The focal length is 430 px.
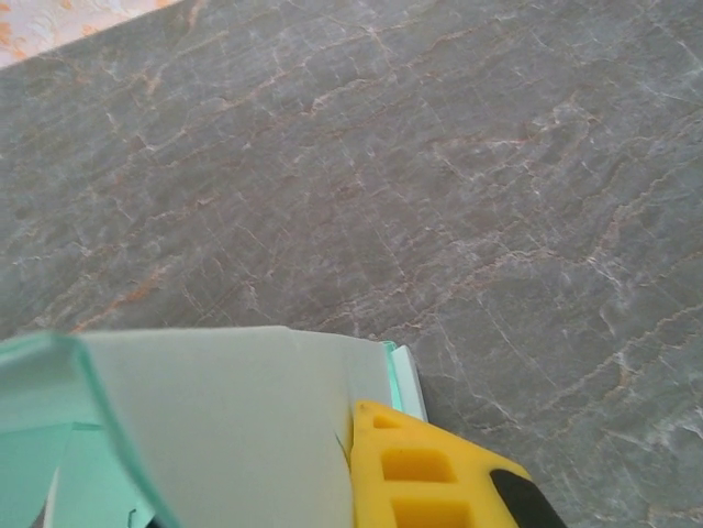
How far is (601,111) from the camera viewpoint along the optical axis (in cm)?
22.2

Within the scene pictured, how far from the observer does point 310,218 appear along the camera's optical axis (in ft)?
0.79

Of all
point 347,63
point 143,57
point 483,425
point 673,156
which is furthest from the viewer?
point 143,57

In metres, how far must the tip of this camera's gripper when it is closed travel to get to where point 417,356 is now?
0.11

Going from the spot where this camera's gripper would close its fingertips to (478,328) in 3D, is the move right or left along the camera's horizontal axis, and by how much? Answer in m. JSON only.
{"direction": "right", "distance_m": 0.056}

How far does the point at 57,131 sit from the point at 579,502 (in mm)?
403

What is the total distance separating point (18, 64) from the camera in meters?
0.37

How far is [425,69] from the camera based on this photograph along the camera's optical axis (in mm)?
261

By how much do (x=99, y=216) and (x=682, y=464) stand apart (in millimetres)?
335

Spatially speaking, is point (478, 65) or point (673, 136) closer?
point (673, 136)

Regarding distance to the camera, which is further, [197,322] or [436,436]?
[197,322]

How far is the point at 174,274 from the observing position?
0.822 feet

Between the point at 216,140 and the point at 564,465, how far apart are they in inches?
10.31

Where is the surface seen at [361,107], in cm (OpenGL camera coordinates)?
(0.4, 9.3, -26.2)

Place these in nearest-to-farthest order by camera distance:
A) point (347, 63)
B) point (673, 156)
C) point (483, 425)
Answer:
point (483, 425) < point (673, 156) < point (347, 63)

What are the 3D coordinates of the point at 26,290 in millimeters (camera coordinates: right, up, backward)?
(-212, -20, -273)

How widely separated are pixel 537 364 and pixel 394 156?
0.13 metres

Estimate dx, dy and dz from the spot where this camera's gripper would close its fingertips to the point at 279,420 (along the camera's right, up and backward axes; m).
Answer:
(-0.013, 0.010, 0.025)

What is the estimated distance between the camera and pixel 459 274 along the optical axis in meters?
0.21

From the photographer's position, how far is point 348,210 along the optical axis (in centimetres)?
23.7

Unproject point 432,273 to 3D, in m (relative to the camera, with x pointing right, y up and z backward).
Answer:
(0.038, -0.006, -0.213)

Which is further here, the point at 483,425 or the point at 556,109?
the point at 556,109

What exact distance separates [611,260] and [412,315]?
94 mm

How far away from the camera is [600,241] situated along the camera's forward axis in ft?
0.65

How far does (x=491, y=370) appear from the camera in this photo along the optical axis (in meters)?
0.19

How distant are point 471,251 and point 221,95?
0.20 metres

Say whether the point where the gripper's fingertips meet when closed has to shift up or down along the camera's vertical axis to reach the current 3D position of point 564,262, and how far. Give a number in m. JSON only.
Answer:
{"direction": "up", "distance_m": 0.034}
